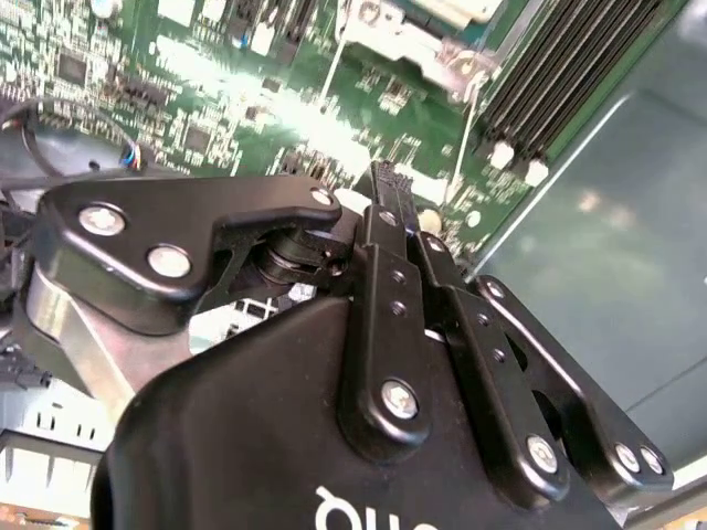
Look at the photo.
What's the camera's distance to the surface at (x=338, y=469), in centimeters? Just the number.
6.1
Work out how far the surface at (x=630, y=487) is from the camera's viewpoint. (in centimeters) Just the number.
8.4
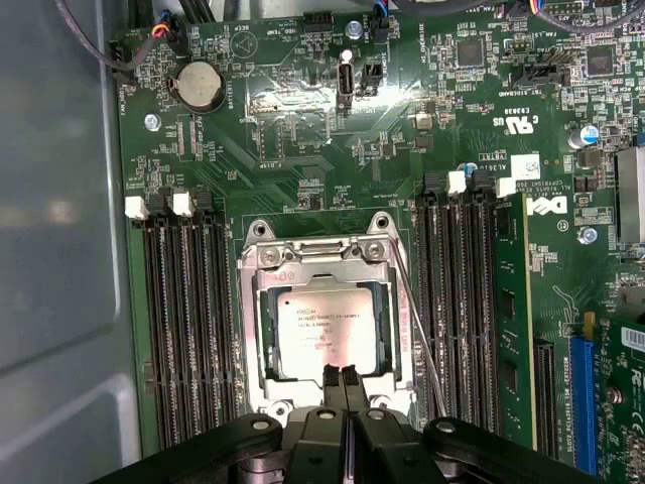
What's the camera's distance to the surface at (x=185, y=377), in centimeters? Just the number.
18.4
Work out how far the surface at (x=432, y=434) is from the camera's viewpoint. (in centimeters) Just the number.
10.6
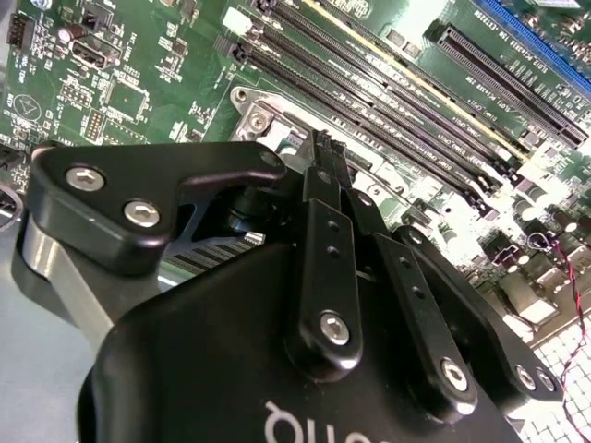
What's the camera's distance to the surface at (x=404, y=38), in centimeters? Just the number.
15.6
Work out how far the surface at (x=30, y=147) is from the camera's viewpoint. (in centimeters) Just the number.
18.6
